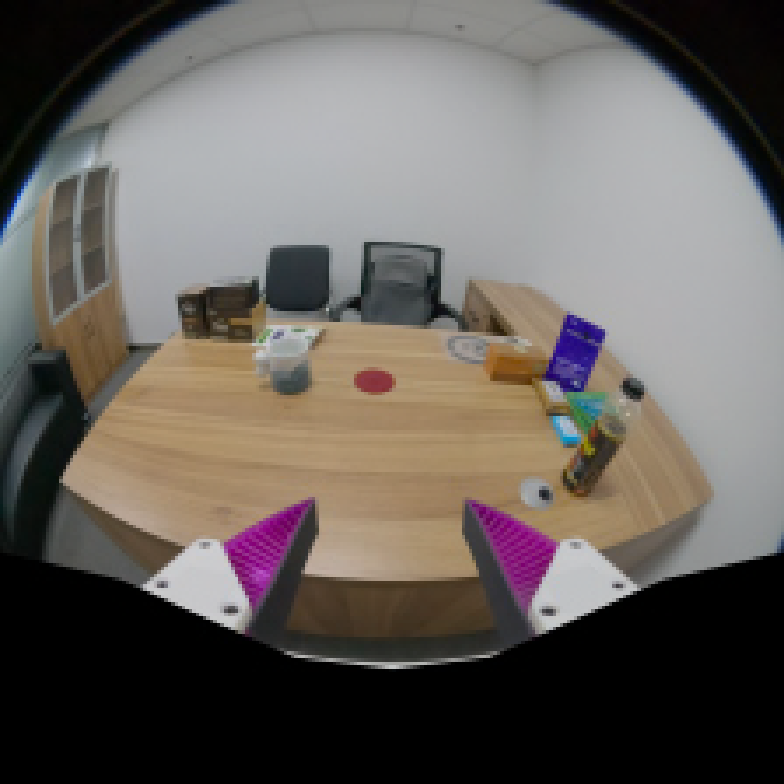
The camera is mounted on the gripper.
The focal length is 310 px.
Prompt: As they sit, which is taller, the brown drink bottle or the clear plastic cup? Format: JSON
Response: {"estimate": "brown drink bottle"}

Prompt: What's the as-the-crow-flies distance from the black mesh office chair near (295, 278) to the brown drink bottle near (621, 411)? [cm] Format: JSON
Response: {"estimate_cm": 169.0}

